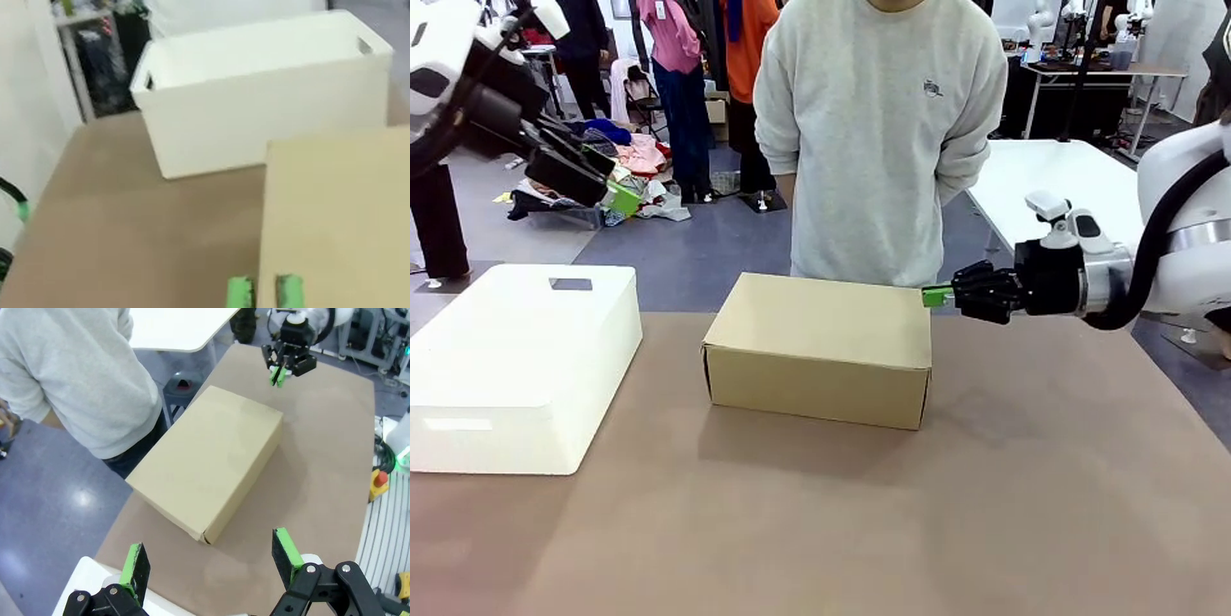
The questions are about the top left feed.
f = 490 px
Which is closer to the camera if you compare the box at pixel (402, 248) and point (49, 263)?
The box at pixel (402, 248) sits closer.
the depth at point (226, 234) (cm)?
The depth is 56.4 centimetres.
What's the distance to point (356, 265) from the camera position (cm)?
The depth is 31.3 centimetres.
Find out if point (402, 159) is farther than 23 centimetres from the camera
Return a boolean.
true
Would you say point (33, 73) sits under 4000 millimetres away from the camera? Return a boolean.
true
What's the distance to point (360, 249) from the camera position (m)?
That's 0.325 metres.
